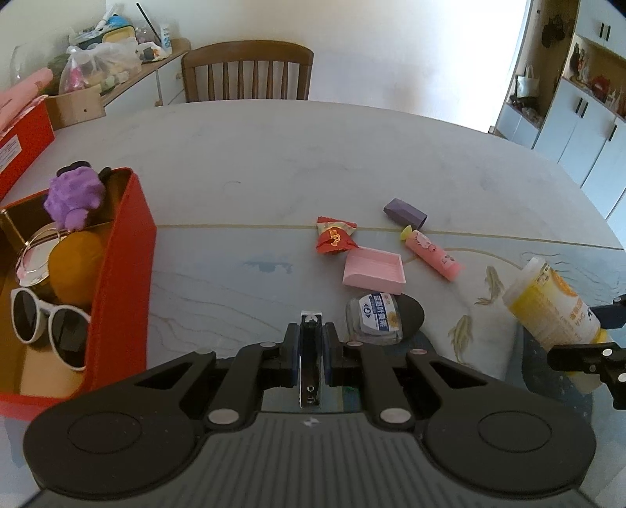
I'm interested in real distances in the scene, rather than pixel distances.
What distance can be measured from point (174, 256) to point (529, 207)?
0.420 metres

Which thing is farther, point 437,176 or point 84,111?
point 84,111

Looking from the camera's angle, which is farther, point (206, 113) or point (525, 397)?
point (206, 113)

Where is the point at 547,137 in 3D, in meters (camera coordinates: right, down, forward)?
(1.993, -1.026, 1.677)

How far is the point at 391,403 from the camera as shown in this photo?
0.061 metres

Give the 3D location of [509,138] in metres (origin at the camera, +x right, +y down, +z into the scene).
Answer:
(1.968, -1.199, 2.195)

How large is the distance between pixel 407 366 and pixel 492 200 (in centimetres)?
31.0

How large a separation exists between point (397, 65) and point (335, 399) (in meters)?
1.153

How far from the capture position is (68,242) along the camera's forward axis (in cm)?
14.5

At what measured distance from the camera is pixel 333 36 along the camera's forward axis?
817 mm

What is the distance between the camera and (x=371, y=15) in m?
0.745

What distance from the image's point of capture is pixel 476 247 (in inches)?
9.79

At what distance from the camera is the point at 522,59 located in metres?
1.734

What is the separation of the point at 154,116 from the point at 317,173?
0.320 m

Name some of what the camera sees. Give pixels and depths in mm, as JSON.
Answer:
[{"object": "wall", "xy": [411, 58], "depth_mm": 871}, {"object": "table", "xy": [313, 156], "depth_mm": 323}, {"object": "chair", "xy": [248, 50], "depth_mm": 787}]

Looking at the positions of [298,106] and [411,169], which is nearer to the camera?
[411,169]

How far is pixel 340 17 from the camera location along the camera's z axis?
2.478 ft

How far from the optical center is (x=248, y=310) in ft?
0.637
